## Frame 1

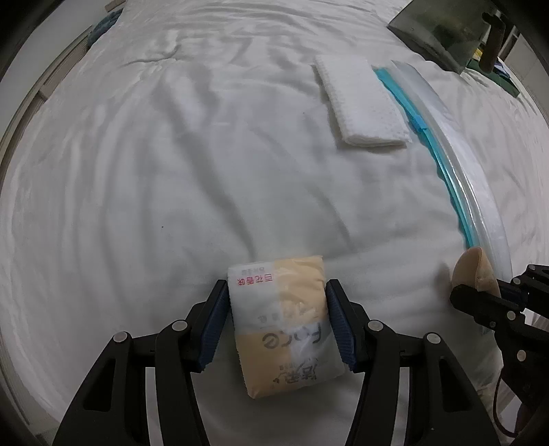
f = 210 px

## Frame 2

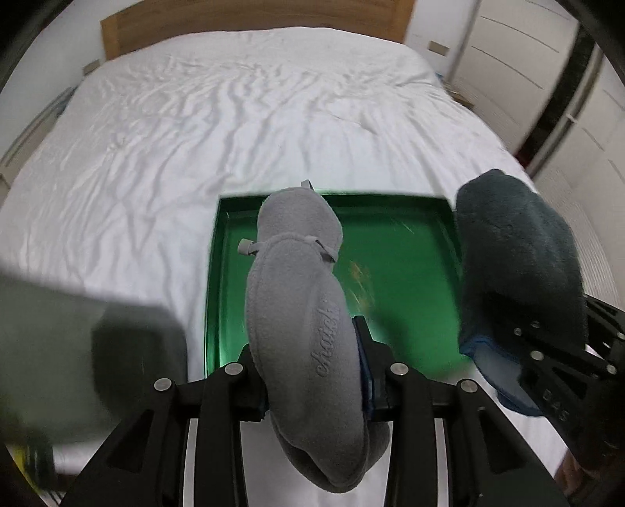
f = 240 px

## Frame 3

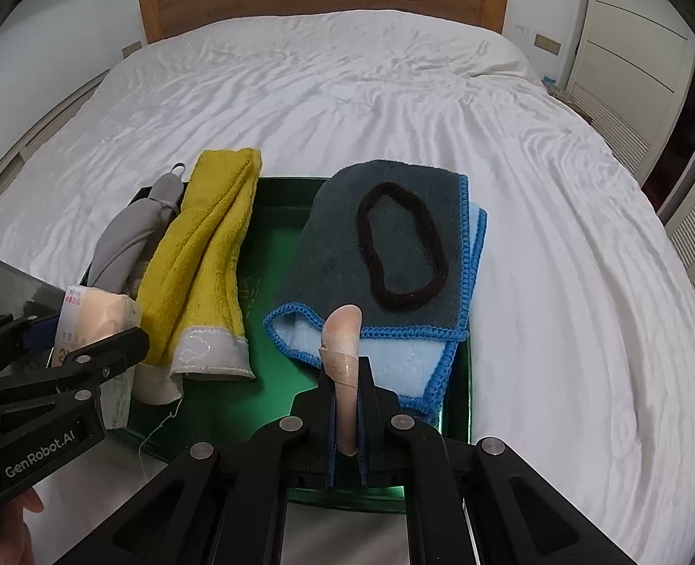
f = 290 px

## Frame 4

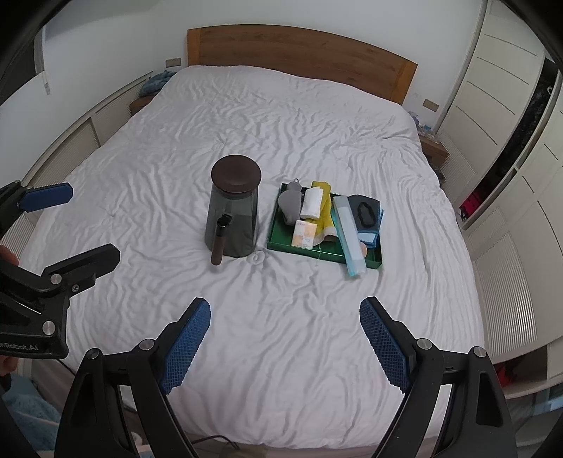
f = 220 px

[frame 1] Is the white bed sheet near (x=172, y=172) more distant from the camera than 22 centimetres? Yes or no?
No
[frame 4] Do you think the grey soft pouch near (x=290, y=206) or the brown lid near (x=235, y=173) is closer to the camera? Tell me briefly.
The brown lid, it seems.
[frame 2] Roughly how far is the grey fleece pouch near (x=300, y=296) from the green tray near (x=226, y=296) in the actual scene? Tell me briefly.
roughly 15.1 centimetres
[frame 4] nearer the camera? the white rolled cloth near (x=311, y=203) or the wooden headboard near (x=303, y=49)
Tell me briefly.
Looks like the white rolled cloth.
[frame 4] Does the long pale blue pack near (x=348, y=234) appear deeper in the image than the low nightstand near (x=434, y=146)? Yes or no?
No
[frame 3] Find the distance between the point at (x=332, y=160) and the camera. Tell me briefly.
24.7 centimetres.
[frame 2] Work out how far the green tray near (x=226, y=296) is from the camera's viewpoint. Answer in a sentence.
That's 21.1 centimetres.
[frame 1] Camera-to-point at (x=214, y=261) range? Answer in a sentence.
The point at (x=214, y=261) sits about 11.4 centimetres away.
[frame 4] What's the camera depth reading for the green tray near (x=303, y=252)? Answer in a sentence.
I'd estimate 54.7 centimetres.
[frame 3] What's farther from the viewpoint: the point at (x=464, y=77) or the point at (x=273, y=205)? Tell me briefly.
Looks like the point at (x=464, y=77).
